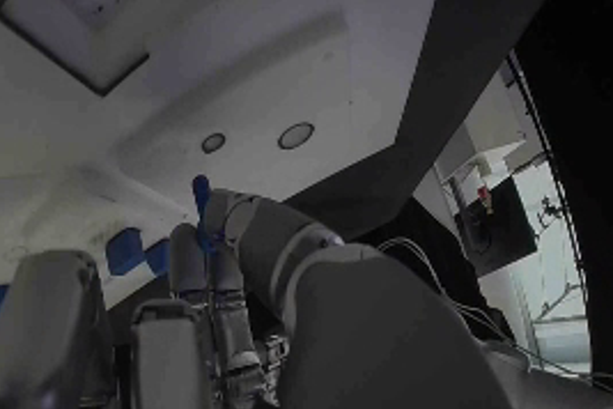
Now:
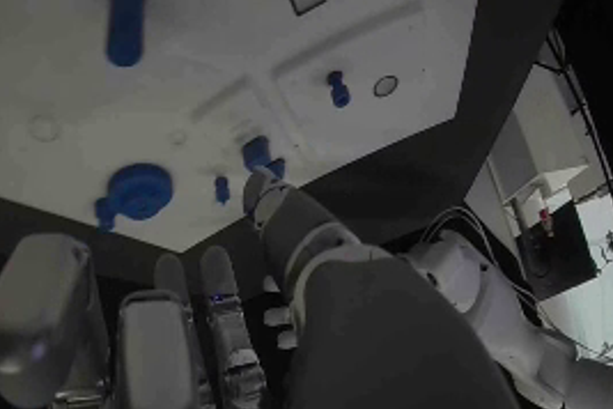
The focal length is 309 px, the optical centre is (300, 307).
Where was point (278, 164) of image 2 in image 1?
[161, 244]
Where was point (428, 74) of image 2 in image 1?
[357, 108]
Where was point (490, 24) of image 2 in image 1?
[448, 37]
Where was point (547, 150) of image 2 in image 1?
[486, 132]
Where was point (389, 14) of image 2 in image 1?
[289, 42]
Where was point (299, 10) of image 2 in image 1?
[103, 86]
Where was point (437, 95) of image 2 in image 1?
[377, 126]
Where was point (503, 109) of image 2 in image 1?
[452, 124]
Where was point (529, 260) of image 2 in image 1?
[469, 238]
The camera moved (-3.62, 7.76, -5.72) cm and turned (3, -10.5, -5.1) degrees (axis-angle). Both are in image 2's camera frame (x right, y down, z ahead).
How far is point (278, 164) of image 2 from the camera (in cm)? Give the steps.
Match in image 1: (161, 244)
Lens distortion: too large to triangulate
Depth by eye ≈ 28.2 cm
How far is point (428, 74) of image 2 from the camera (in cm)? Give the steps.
Match in image 1: (357, 108)
Lens distortion: too large to triangulate
Depth by eye ≈ 22.8 cm
